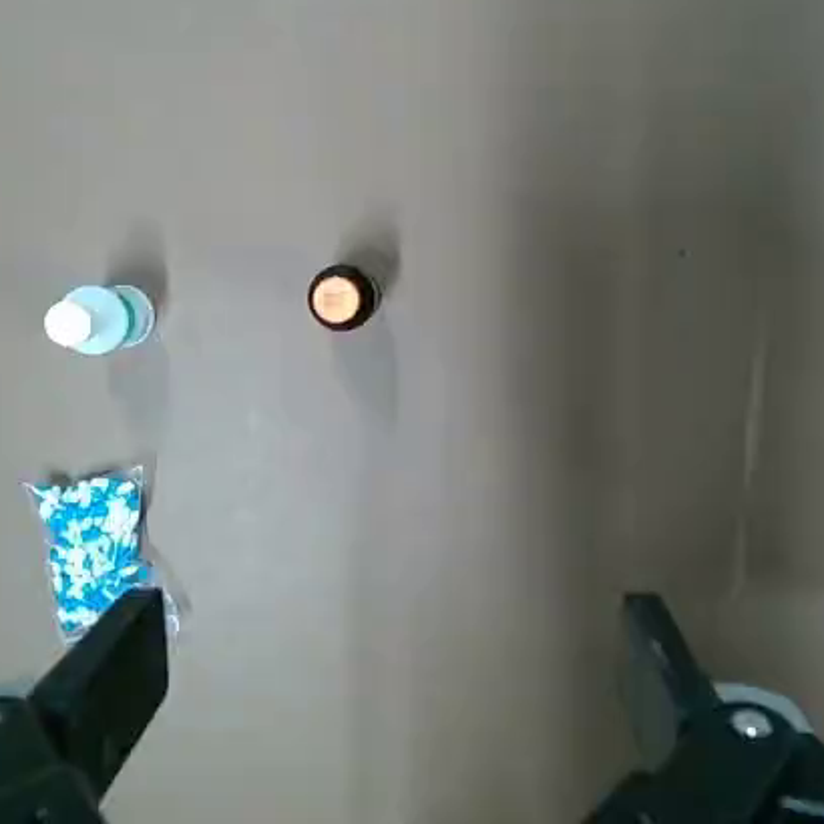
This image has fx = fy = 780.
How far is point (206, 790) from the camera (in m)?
0.62
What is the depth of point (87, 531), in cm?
58.9
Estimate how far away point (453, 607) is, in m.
0.61
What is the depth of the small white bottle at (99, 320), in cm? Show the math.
True span ≈ 4.6 cm
Endpoints: (99, 286), (99, 354)
Span in pixels = 354 - 286 = 68 px
Distance = focal length × true span / span in pixels = 780 × 4.6 / 68 = 52.8 cm
